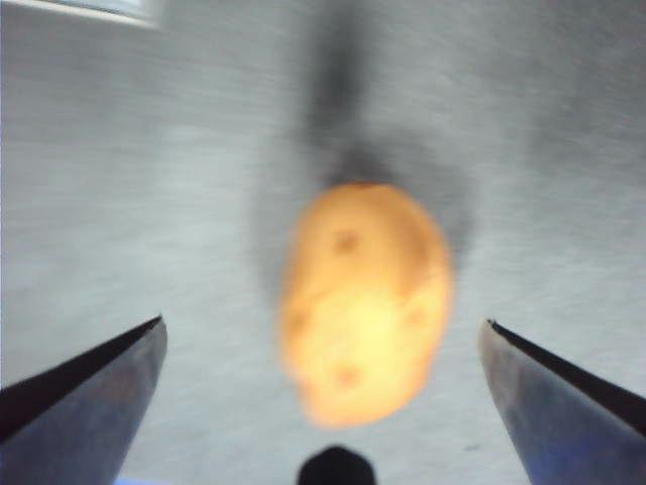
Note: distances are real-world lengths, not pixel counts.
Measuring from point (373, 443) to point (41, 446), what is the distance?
0.188 meters

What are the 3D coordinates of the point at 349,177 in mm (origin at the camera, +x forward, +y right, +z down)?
(203, 8, -29)

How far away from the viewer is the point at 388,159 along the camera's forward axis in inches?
7.85

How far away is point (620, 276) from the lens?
202 millimetres

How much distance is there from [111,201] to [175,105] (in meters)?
0.056

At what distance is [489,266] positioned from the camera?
0.207 m

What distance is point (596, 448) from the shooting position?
0.285ft

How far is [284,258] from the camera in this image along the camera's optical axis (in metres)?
0.216

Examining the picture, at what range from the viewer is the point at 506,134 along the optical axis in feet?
0.630

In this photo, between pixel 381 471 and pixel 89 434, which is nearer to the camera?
pixel 89 434

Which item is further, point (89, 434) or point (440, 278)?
point (440, 278)

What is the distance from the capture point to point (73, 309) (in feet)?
0.771

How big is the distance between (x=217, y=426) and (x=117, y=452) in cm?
15.2

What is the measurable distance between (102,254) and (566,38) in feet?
0.746

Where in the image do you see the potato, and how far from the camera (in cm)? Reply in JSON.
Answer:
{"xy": [366, 299], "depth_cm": 15.8}

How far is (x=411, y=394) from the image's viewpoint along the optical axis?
177mm

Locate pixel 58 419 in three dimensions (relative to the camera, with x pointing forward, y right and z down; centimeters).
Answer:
(8.2, -4.9, 3.2)

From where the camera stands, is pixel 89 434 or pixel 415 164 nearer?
pixel 89 434
